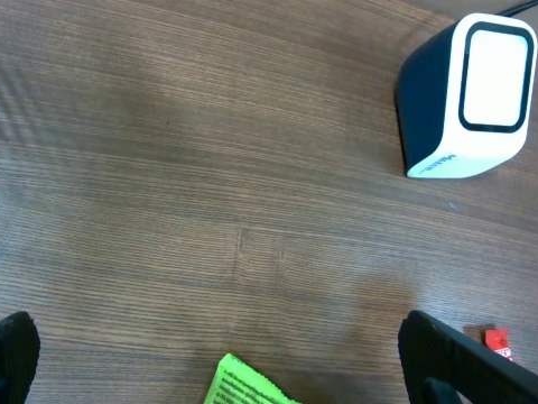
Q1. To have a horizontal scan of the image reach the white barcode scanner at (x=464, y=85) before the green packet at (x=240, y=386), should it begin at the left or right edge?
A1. Right

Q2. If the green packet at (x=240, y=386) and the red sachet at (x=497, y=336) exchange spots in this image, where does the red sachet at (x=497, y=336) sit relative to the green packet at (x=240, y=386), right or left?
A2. Left

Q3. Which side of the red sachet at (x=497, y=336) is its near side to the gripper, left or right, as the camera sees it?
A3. Left

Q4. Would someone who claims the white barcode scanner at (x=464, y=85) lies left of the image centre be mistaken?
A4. Yes

